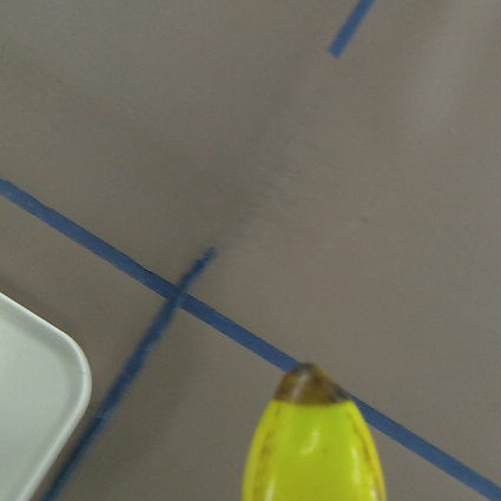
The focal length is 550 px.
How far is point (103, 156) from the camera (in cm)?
36.1
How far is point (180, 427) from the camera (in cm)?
32.7
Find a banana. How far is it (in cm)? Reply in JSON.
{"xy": [312, 478], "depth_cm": 11.2}
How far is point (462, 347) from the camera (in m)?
0.352
